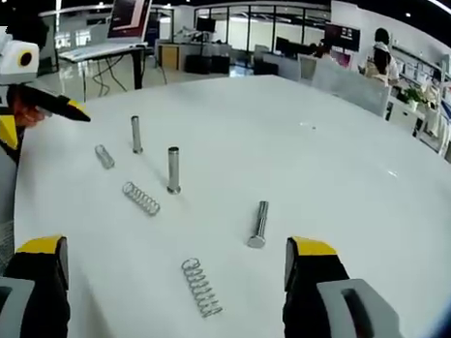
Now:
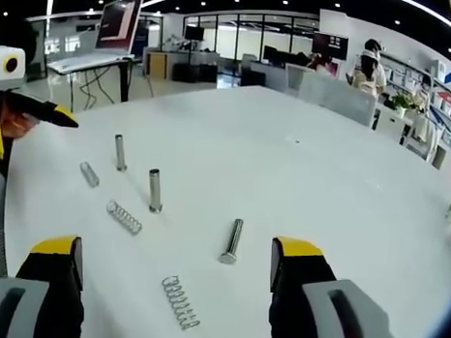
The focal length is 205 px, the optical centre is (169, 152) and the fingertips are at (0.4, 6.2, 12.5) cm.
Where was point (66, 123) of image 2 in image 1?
[78, 117]
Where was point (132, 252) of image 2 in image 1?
[149, 234]
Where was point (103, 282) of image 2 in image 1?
[117, 265]
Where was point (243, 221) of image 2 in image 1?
[268, 203]
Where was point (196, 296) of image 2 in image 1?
[219, 282]
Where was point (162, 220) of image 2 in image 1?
[181, 201]
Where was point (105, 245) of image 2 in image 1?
[120, 227]
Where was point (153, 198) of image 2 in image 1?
[171, 178]
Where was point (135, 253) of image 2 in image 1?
[153, 235]
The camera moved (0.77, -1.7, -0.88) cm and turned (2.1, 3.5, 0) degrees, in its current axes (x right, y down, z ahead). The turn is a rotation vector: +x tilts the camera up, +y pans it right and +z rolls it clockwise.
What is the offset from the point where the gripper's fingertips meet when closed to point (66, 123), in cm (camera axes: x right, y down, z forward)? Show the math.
In image 1: (78, 117)
Lens distortion: too large to triangulate
Depth by eye ≈ 28.0 cm
Right of the camera ≈ -15.6 cm
Down from the camera ≈ -4.3 cm
From the fingertips = (right, down, depth) - fingertips = (-15.6, -4.3, 28.0) - (0.4, 6.2, 12.5) = (-16.0, -10.5, 15.5) cm
Between the fingers? no
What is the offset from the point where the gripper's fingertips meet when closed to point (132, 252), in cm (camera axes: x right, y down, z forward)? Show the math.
In image 1: (149, 234)
Lens distortion: too large to triangulate
Depth by eye ≈ 19.3 cm
Right of the camera ≈ -3.9 cm
Down from the camera ≈ 10.4 cm
From the fingertips = (right, down, depth) - fingertips = (-3.9, 10.4, 19.3) - (0.4, 6.2, 12.5) = (-4.3, 4.2, 6.8) cm
Between the fingers? no
